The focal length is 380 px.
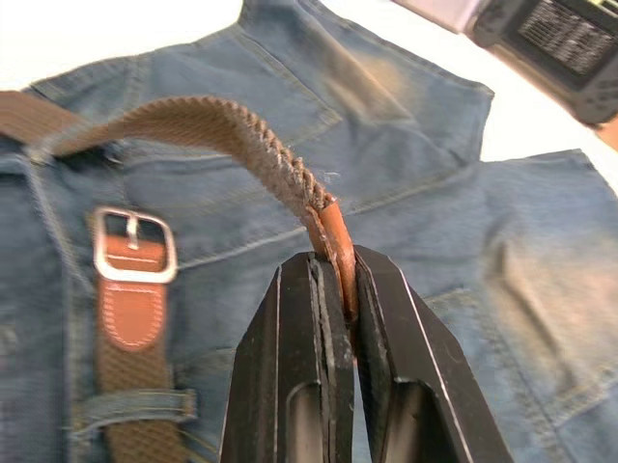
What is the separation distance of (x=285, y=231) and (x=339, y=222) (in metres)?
0.182

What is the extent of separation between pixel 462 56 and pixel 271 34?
29.7 centimetres

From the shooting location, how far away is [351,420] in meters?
0.064

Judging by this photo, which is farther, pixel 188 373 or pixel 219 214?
pixel 219 214

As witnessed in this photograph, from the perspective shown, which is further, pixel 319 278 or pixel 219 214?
pixel 219 214

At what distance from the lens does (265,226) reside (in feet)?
0.861

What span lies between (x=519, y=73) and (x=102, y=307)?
23.47 inches

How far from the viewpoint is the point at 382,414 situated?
2.54 inches

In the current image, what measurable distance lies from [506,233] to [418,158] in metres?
0.096

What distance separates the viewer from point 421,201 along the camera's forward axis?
304 millimetres

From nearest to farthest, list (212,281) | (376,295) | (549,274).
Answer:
(376,295) → (212,281) → (549,274)

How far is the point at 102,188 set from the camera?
8.98 inches

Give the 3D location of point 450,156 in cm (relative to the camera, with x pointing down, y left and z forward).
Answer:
(-6.5, -12.8, 34.8)

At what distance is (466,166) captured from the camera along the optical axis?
1.137 feet

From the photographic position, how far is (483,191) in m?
0.320

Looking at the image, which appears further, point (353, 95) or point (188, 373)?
point (353, 95)

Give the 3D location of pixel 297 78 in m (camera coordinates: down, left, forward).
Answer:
(-0.145, 0.013, 0.370)

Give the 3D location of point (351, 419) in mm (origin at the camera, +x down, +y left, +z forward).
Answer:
(33, -7, 64)

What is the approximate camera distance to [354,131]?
34.8cm

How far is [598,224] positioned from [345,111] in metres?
0.267

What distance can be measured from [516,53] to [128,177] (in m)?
0.533

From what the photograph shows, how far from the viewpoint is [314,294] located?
73 millimetres

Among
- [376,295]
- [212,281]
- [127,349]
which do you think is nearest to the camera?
[376,295]
